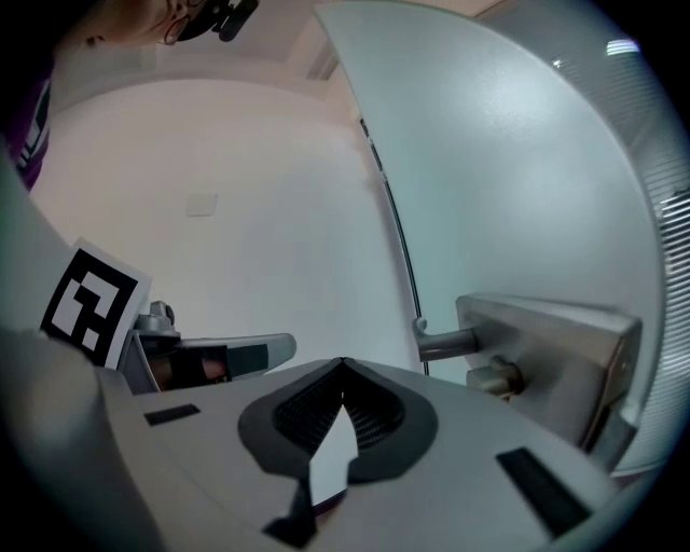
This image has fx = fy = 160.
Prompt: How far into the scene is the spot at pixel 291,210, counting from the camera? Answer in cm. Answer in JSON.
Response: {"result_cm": 61.4}

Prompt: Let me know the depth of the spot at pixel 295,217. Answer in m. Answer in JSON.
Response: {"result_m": 0.621}

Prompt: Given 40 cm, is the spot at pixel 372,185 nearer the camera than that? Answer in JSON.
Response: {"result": false}

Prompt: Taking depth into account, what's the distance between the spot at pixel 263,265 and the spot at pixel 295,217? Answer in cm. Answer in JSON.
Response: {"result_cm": 24.2}

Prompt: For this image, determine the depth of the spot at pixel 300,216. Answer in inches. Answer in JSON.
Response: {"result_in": 24.9}

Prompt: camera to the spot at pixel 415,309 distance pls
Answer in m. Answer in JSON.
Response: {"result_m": 0.838}

